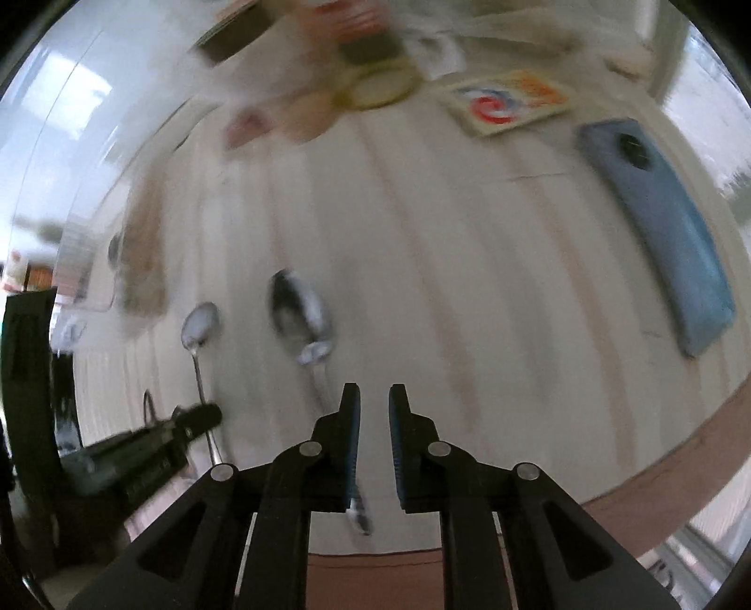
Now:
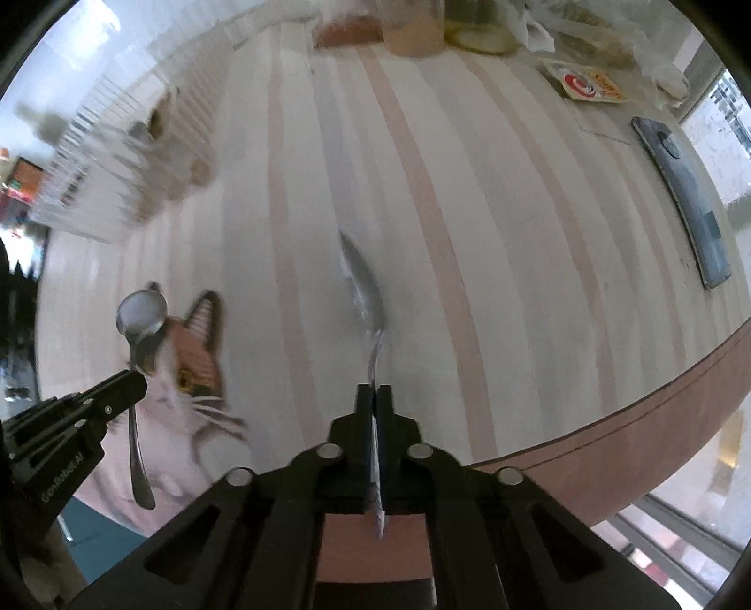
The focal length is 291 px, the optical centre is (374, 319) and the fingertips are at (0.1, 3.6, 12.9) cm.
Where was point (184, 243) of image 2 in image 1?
[159, 360]
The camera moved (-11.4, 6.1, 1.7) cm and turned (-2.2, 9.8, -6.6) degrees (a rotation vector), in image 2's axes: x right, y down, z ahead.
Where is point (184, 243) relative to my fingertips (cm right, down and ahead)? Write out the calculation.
Match in image 1: (159, 360)
Lens distortion: too large to triangulate
Depth ≈ 16.8 cm
Right of the camera ≈ -13.4 cm
Down from the camera ≈ -5.4 cm
From the fingertips = (right, down, depth) - fingertips = (-13.4, -5.4, 16.8) - (0.1, 3.6, 12.9) = (-13.5, -9.0, 3.9) cm
Would closing now pinch that exact spot? no
